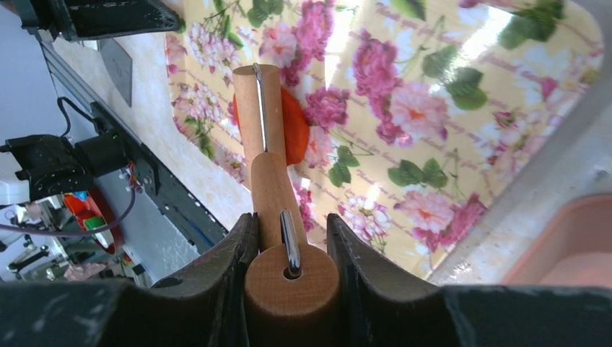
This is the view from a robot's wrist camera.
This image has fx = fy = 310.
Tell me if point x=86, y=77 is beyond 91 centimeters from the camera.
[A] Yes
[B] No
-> B
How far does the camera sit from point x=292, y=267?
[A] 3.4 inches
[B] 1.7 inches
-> A
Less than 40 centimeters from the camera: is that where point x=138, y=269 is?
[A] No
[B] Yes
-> A
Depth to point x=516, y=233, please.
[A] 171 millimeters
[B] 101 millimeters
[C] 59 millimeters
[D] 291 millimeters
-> A
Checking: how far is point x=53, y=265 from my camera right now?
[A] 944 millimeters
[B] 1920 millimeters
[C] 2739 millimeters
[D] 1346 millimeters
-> C
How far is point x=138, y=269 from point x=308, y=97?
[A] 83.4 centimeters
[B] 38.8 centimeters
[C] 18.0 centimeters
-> A
